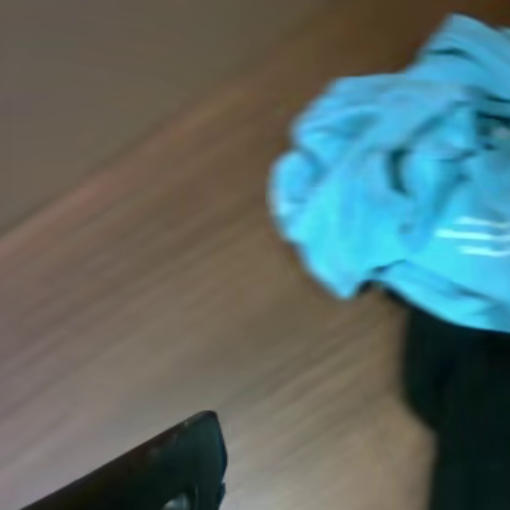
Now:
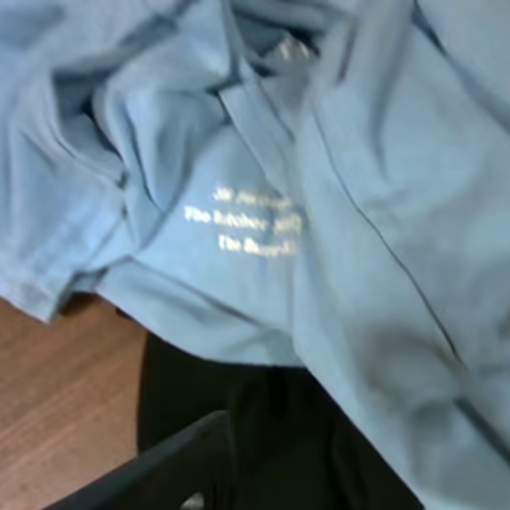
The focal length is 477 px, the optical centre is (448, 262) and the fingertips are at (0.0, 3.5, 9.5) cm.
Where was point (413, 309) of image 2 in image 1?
out of view
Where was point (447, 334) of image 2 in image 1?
out of view
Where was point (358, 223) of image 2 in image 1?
out of view
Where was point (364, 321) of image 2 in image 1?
out of view
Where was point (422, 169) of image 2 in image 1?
out of view
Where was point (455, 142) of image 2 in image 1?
out of view
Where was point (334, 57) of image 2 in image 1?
out of view
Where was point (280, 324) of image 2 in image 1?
[505, 298]
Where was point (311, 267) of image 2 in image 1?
out of view
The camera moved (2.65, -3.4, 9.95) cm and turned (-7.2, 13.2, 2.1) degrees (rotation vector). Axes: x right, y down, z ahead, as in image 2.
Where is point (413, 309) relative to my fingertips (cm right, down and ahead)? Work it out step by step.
Match in image 1: out of view, so can't triangulate
Depth by eye ≈ 12.9 cm
Right of the camera = (x − centre x) × depth ÷ focal length = (413 − 448) × 12.9 ÷ 477 = -0.9 cm
Down from the camera = (y − centre y) × depth ÷ focal length = (309 − 262) × 12.9 ÷ 477 = 1.3 cm
From the fingertips = (right, down, depth) − fingertips = (-0.9, 1.3, 12.9) − (0.0, 3.5, 9.5) = (-0.9, -2.2, 3.4) cm
Between the fingers? no
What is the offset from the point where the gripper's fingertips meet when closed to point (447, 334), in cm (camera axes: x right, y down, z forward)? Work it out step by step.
Match in image 1: out of view, so can't triangulate
Depth by eye ≈ 12.9 cm
Right of the camera = (x − centre x) × depth ÷ focal length = (447 − 448) × 12.9 ÷ 477 = 0.0 cm
Down from the camera = (y − centre y) × depth ÷ focal length = (334 − 262) × 12.9 ÷ 477 = 1.9 cm
From the fingertips = (right, down, depth) − fingertips = (0.0, 1.9, 12.9) − (0.0, 3.5, 9.5) = (0.0, -1.6, 3.4) cm
Between the fingers? no
